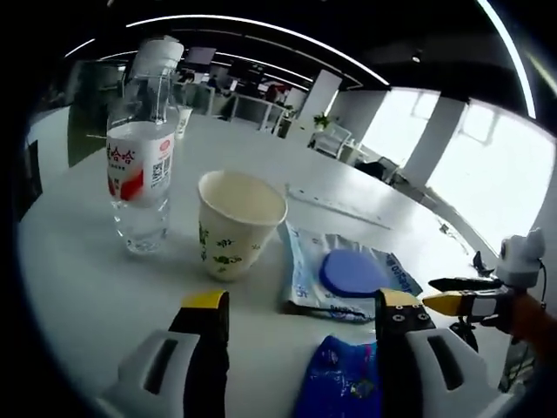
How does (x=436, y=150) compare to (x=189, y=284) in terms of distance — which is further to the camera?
(x=436, y=150)

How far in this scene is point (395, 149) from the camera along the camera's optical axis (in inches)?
120.74

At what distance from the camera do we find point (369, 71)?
2979 millimetres

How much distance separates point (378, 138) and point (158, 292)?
169.73 inches

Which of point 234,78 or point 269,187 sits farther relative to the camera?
point 234,78

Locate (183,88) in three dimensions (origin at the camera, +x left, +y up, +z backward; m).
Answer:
(1.384, 1.534, -1.528)

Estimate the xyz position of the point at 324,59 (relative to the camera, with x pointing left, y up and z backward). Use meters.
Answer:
(-0.754, 4.257, -3.706)

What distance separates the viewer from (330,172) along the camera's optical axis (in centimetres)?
63.2

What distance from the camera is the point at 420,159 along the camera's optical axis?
2.420 metres

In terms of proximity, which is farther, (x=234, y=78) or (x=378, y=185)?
(x=234, y=78)

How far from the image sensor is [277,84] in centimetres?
482.3

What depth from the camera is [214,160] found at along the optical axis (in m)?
0.350

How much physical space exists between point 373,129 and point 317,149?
1850 mm

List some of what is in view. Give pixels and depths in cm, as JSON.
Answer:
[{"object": "blue disc", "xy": [348, 277], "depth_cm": 20.6}, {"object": "upright white leaf-print paper cup", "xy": [239, 222], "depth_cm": 10.9}]

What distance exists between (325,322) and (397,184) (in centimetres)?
275.5

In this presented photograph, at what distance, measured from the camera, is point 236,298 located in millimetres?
144

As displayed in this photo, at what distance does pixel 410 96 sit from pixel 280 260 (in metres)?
4.356

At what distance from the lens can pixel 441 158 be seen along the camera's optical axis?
2.021 meters
